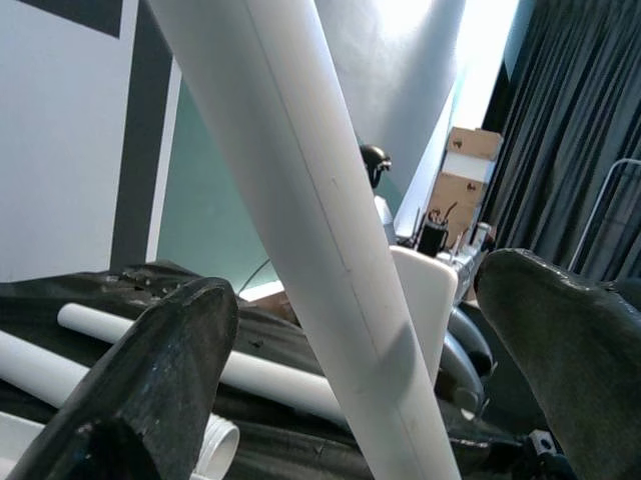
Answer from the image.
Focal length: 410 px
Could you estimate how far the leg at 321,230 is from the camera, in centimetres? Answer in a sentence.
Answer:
The distance between the lens and the leg at 321,230 is 8.1 cm.
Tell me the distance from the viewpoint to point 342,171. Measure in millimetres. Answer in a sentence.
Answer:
Point 342,171 appears at a camera distance of 80 mm.
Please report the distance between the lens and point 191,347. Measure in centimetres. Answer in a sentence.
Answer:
The z-distance from the camera to point 191,347 is 7.3 cm.
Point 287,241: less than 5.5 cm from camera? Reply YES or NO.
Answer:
NO
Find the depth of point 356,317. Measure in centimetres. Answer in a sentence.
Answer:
The camera sees point 356,317 at a depth of 9.0 cm.
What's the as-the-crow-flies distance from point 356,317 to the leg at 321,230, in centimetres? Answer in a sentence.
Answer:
The direct distance between point 356,317 and the leg at 321,230 works out to 2.2 cm.
